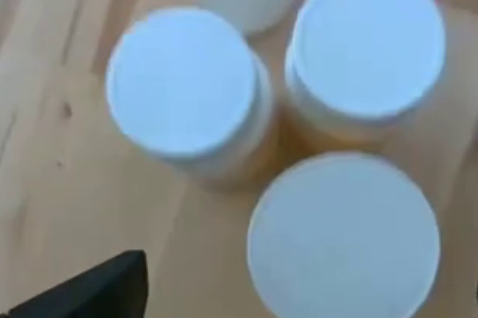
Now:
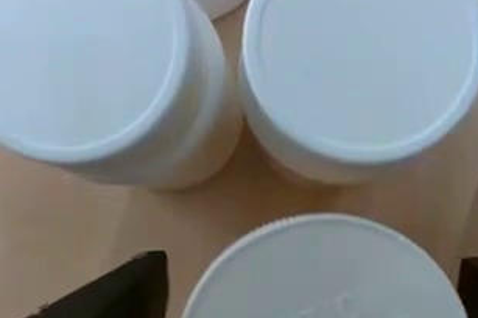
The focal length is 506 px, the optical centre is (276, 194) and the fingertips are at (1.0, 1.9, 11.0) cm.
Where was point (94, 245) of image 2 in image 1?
[162, 213]
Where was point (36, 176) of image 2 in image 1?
[124, 155]
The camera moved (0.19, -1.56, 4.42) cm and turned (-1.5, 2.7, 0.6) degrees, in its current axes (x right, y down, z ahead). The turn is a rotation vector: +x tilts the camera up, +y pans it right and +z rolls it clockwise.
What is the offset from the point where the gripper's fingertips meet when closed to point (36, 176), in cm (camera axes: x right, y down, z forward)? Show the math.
Match in image 1: (124, 155)
Lens distortion: small
Corrected for the turn = (124, 155) rotated by (1.5, -2.7, -0.6) degrees = (97, 143)
Parallax in x = 97 - 36 = 61 px
Pixels from centre = 97 - 276 = -179 px
Depth = (focal length * move right - pixels from centre * move ahead) / parallax = (506 * 0.19 - (-179) * 4.42) / 61 = (96.14 - (-791.18)) / 61 = 887.32 / 61 = 14.5 cm
Right of the camera = (x - centre x) * depth / focal length = (36 - 276) * 14.5 / 506 = -6.9 cm
Down from the camera = (y - centre y) * depth / focal length = (176 - 194) * 14.5 / 506 = -0.5 cm
Offset = (right, down, depth) - fingertips = (-6.9, -0.5, 14.5) - (1.0, 1.9, 11.0) = (-7.9, -2.4, 3.5) cm
If I closed now, would that point be between the fingertips? no
